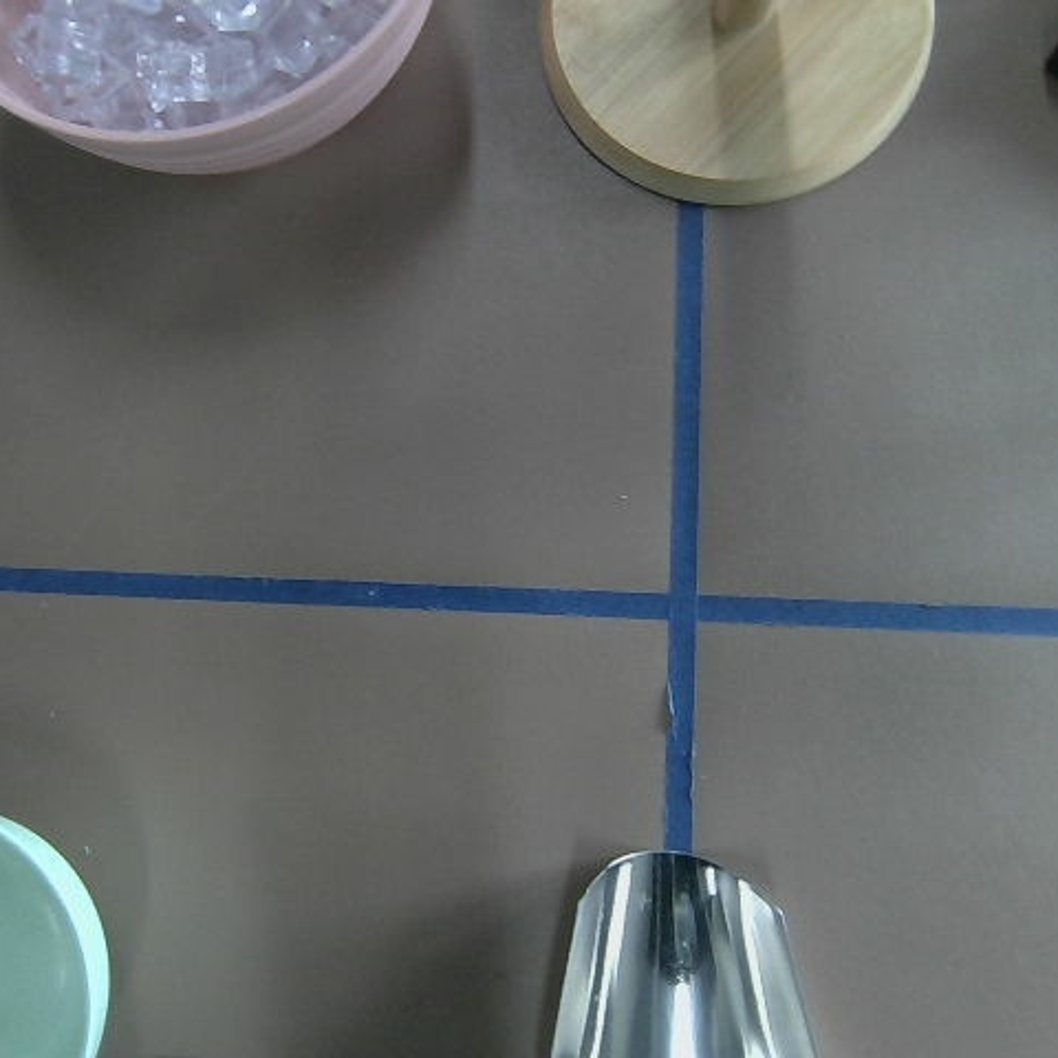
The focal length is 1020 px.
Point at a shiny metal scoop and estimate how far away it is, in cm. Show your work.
Location: (679, 970)
Endpoints: (569, 955), (790, 955)
Span in pixels = 790 - 569 = 221 px
Actual span ≈ 7.8 cm
Distance = focal length · actual span / span in pixels = 1020 · 7.8 / 221 = 36.0 cm
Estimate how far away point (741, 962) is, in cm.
35.4
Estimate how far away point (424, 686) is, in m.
0.393
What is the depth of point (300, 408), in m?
0.411
